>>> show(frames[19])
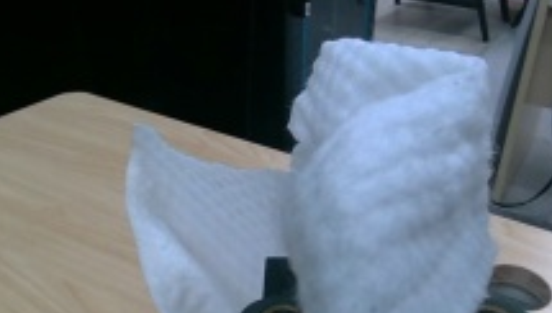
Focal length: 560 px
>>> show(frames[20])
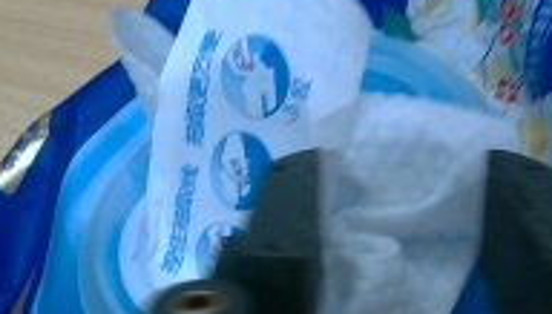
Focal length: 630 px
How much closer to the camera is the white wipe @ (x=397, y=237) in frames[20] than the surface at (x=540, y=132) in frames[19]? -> 1561 millimetres.
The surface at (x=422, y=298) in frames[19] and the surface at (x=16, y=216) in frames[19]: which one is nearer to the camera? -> The surface at (x=422, y=298) in frames[19].
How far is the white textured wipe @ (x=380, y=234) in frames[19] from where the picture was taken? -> 72 millimetres.
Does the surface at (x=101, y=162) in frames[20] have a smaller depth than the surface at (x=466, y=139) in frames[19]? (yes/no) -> No.
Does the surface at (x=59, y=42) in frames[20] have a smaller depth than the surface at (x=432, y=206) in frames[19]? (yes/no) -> No.
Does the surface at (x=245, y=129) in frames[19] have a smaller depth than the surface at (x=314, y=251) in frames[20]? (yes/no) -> No.
